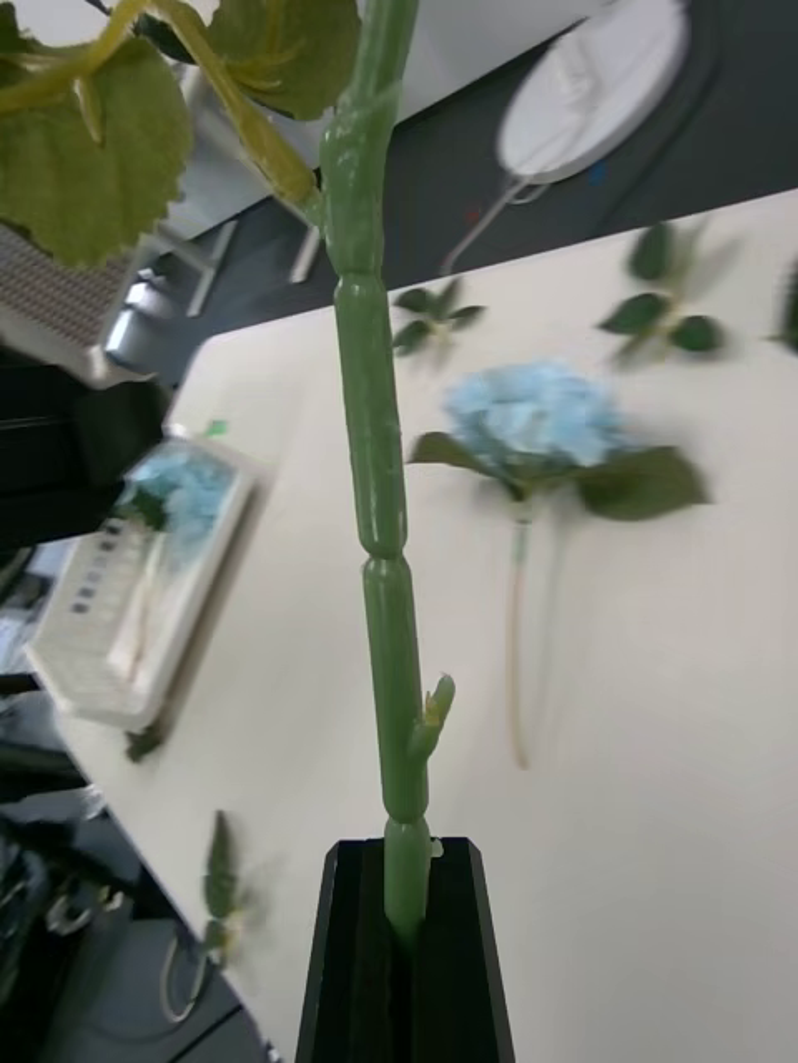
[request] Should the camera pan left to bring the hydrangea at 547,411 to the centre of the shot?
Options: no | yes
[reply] no
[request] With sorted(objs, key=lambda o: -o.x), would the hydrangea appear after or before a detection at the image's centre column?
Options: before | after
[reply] before
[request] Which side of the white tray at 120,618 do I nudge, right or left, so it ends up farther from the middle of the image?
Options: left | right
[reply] right
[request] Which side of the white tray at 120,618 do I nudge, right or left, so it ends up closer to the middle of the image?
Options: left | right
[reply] left
